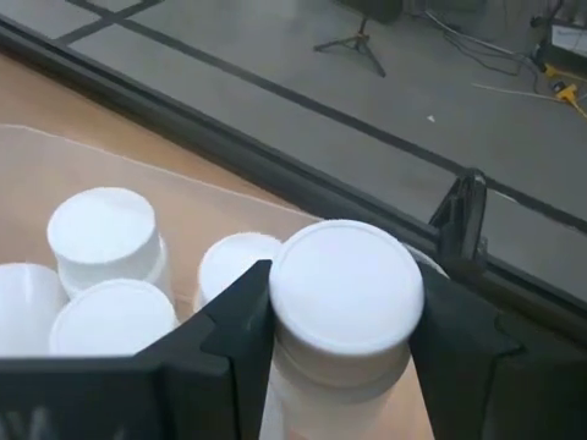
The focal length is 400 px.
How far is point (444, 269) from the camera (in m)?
0.230
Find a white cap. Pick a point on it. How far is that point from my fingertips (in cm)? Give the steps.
Where the fingertips would meet: at (338, 288), depth: about 10.9 cm
White cap: at (119, 317), depth: about 12.4 cm
Forward = object depth - fingertip depth = 12.4 - 10.9 = 1.5 cm
Right of the fingertips: about -6.7 cm
Down from the fingertips: about 1.2 cm
Total distance = sqrt(forward^2 + right^2 + down^2) = sqrt(1.5^2 + (-6.7)^2 + 1.2^2) = 7.0 cm
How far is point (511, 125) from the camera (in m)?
1.962
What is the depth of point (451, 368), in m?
0.075
